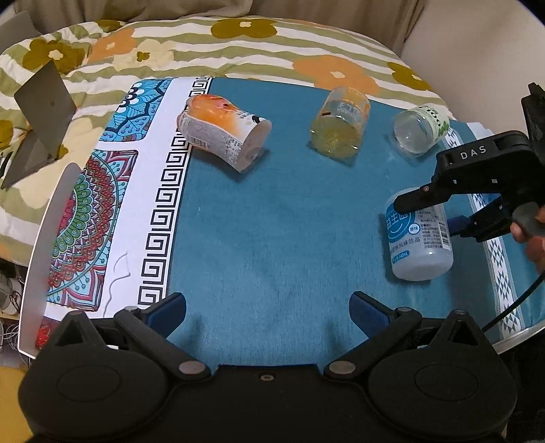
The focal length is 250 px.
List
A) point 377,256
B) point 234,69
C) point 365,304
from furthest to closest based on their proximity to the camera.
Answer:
point 234,69
point 377,256
point 365,304

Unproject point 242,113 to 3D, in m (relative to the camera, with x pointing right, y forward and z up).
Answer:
(-0.023, 0.218, 0.116)

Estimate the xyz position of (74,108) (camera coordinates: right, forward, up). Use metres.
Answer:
(-0.603, 0.546, 0.402)

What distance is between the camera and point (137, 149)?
0.26m

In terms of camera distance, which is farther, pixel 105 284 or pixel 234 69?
pixel 234 69

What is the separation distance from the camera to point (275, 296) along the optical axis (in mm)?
209

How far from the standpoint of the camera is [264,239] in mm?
230

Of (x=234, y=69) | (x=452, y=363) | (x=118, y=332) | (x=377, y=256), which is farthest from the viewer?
(x=234, y=69)

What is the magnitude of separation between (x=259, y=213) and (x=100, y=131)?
0.55 metres

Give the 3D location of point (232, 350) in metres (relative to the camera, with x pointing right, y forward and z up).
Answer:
(-0.027, 0.186, -0.090)

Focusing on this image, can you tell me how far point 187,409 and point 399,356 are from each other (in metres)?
0.06

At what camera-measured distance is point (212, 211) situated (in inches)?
9.25

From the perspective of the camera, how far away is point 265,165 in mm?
265

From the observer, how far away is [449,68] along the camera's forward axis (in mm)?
742

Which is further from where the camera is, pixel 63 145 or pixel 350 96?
pixel 63 145

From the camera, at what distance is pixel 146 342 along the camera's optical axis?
0.07 m

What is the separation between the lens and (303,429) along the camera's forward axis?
0.04 meters

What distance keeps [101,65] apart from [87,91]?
163 mm

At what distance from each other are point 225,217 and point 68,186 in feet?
0.57

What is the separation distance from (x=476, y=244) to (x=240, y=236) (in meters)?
0.31

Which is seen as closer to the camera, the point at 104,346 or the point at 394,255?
the point at 104,346

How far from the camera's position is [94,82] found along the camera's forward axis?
58.3 cm

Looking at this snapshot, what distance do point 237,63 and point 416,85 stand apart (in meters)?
0.69
